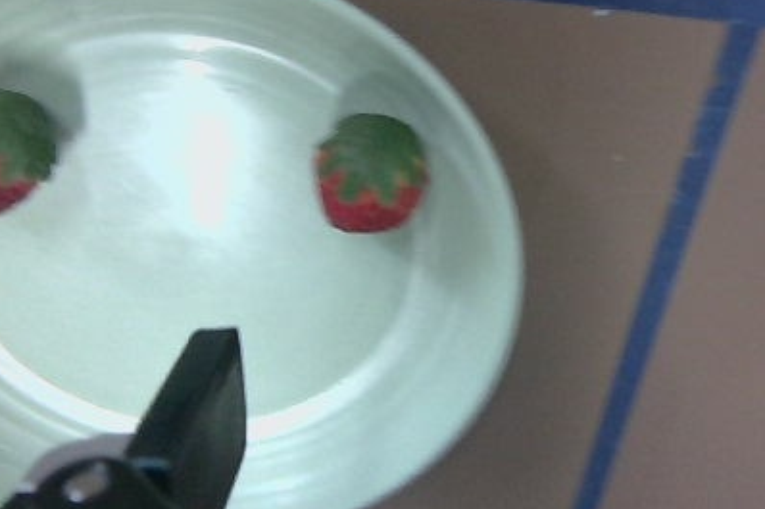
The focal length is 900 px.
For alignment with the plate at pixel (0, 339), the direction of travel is left.
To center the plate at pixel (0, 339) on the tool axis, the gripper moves 15 cm left and 5 cm down.
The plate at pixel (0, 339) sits 27 cm from the camera.
